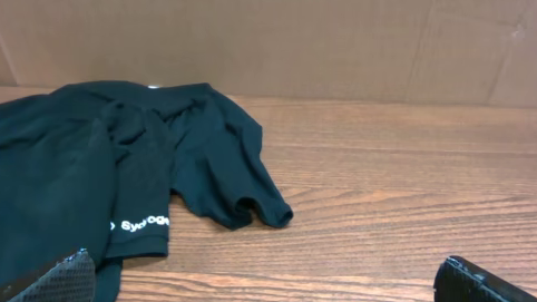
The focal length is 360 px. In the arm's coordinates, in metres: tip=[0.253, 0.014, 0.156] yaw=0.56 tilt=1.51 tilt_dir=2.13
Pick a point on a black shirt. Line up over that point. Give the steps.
Black shirt: at (47, 172)
Spot straight below the gripper: below the image
Error right in the image ≈ -0.220 m
Error up in the image ≈ 0.240 m
Image right, in the arm's axes = (cos(yaw), sin(yaw)) = (cos(0.56), sin(0.56)) = (0.847, 0.531)
Image up, in the arm's axes = (-sin(yaw), cos(yaw)) = (-0.531, 0.847)
Move = error right * image right + error up * image up = -0.220 * (0.847, 0.531) + 0.240 * (-0.531, 0.847) = (-0.314, 0.086) m
Target = tip + move = (0.253, 0.014) + (-0.314, 0.086) = (-0.061, 0.100) m
Length of the move = sqrt((-0.314)^2 + 0.086^2) = 0.326 m
Lined up before moving (within 0.02 m)? 0.326 >= 0.02, so no
